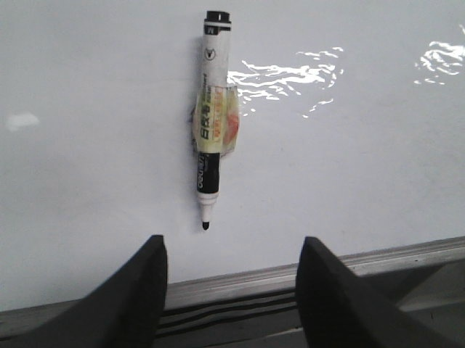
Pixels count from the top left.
How much further along its pointing direction must the tool tip go to reach the level of the whiteboard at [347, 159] in mm? -> 139
How far left/right must the TCP travel to sit in line with the whiteboard in mm? Use signs: + is right. -> 83
